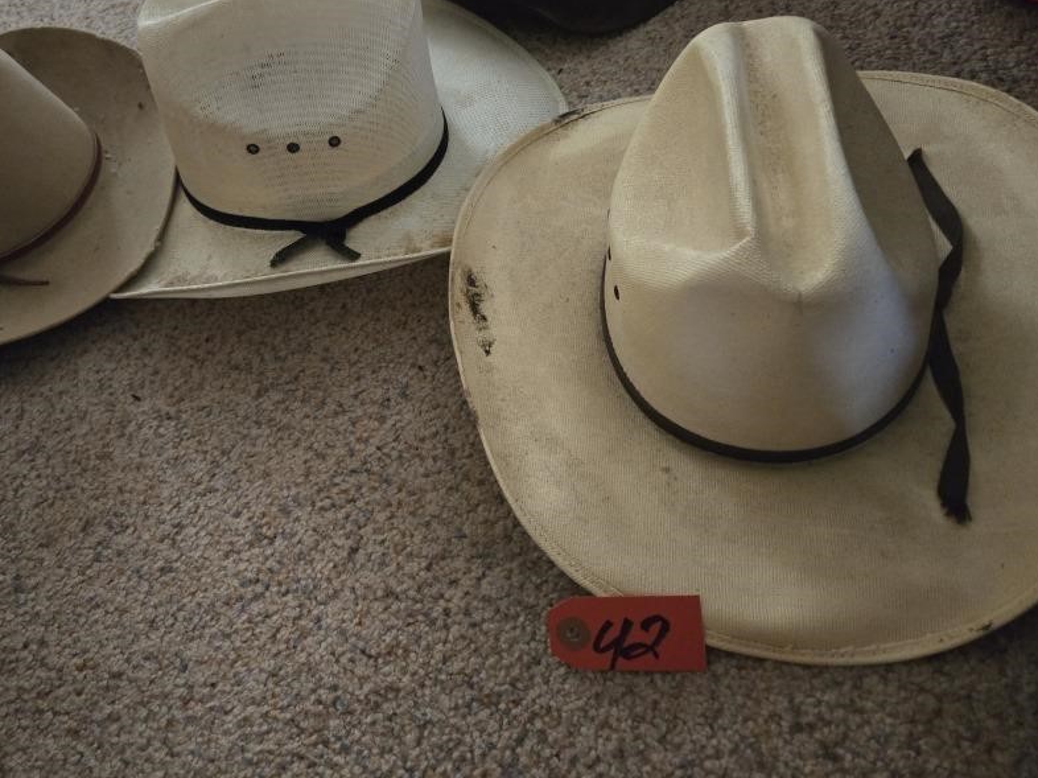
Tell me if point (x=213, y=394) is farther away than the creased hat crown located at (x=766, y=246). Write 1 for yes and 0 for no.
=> 1
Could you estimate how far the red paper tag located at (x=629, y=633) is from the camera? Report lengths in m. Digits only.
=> 0.729
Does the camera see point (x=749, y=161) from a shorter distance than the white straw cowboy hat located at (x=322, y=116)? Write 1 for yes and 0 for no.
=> 1
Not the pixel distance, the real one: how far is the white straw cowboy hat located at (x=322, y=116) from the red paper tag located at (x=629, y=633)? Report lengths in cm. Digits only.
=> 35.9
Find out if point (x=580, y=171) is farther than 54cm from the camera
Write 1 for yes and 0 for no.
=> 1
